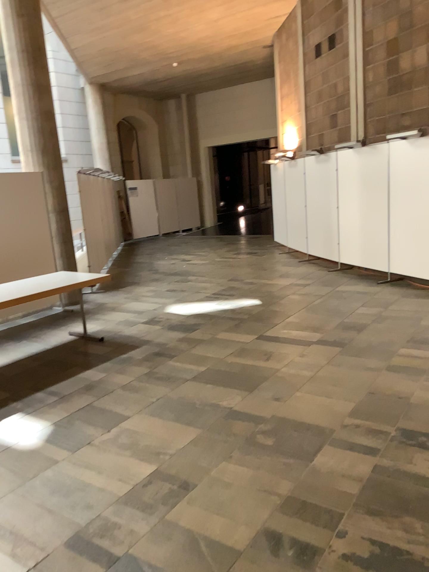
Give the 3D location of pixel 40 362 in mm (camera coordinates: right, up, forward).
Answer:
(-1673, -794, 4586)

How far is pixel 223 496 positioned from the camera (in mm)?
2428

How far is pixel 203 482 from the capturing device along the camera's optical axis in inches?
101

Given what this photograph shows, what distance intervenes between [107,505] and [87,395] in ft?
4.76

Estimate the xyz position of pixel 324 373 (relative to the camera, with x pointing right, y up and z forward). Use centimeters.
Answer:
(90, -76, 385)

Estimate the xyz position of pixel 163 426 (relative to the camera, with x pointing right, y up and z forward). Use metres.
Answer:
(-0.34, -0.99, 3.20)

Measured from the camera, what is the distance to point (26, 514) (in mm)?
2416

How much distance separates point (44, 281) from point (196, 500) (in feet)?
10.0

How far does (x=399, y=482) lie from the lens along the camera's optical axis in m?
2.43

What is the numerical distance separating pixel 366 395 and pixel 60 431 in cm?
216

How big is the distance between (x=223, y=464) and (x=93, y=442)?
0.90 metres

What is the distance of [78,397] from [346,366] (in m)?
2.19

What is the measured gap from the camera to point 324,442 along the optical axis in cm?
285

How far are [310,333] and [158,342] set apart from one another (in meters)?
1.57

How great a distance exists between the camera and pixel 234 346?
15.3ft

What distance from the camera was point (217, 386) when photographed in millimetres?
3775

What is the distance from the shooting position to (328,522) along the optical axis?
2170mm

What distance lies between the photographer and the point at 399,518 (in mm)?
2168
